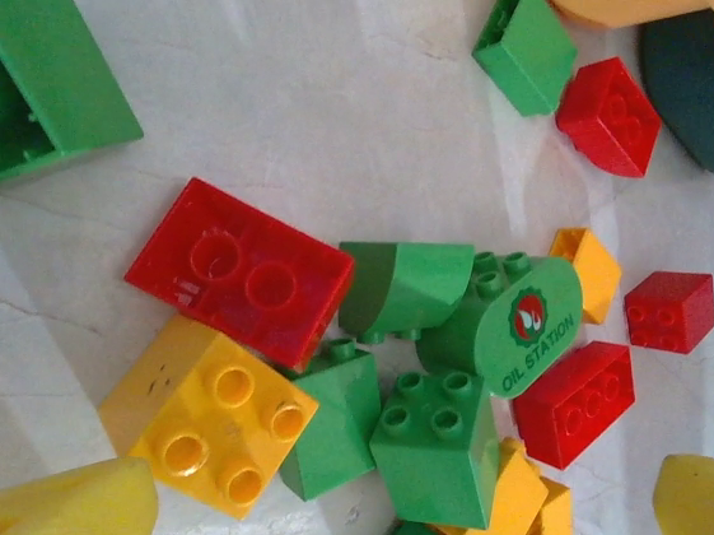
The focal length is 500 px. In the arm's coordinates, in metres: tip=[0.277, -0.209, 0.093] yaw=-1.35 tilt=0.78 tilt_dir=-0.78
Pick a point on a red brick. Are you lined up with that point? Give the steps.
Red brick: pixel (243, 274)
Going straight down, the gripper lands at: (313, 436)
Error right in the image ~ -0.008 m
Error up in the image ~ 0.039 m
Image right, in the arm's axes = (cos(yaw), sin(yaw)) = (cos(-1.35), sin(-1.35)) = (0.219, -0.976)
Image up, in the arm's axes = (-sin(yaw), cos(yaw)) = (0.976, 0.219)
Move = error right * image right + error up * image up = -0.008 * (0.219, -0.976) + 0.039 * (0.976, 0.219) = (0.036, 0.016) m
New position = tip + move = (0.277, -0.209) + (0.036, 0.016) = (0.313, -0.193) m
Length of the move = sqrt(0.036**2 + 0.016**2) = 0.039 m
Lined up (within 0.02 m)? 0.039 >= 0.02, so no
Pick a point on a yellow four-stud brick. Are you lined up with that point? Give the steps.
Yellow four-stud brick: pixel (210, 414)
Going straight down, the gripper lands at: (313, 436)
Error right in the image ~ -0.024 m
Error up in the image ~ 0.009 m
Image right, in the arm's axes = (cos(yaw), sin(yaw)) = (cos(-1.35), sin(-1.35)) = (0.219, -0.976)
Image up, in the arm's axes = (-sin(yaw), cos(yaw)) = (0.976, 0.219)
Move = error right * image right + error up * image up = -0.024 * (0.219, -0.976) + 0.009 * (0.976, 0.219) = (0.004, 0.025) m
New position = tip + move = (0.277, -0.209) + (0.004, 0.025) = (0.281, -0.184) m
Length of the move = sqrt(0.004**2 + 0.025**2) = 0.025 m
Lined up (within 0.02 m)? 0.025 >= 0.02, so no
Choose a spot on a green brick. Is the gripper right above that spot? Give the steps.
Green brick: pixel (433, 447)
Going straight down, the gripper lands at: (313, 436)
Error right in the image ~ 0.038 m
Error up in the image ~ -0.012 m
Image right, in the arm's axes = (cos(yaw), sin(yaw)) = (cos(-1.35), sin(-1.35)) = (0.219, -0.976)
Image up, in the arm's axes = (-sin(yaw), cos(yaw)) = (0.976, 0.219)
Move = error right * image right + error up * image up = 0.038 * (0.219, -0.976) + (-0.012) * (0.976, 0.219) = (-0.003, -0.040) m
New position = tip + move = (0.277, -0.209) + (-0.003, -0.040) = (0.274, -0.249) m
Length of the move = sqrt((-0.003)**2 + (-0.040)**2) = 0.040 m
Lined up (within 0.02 m)? 0.040 >= 0.02, so no
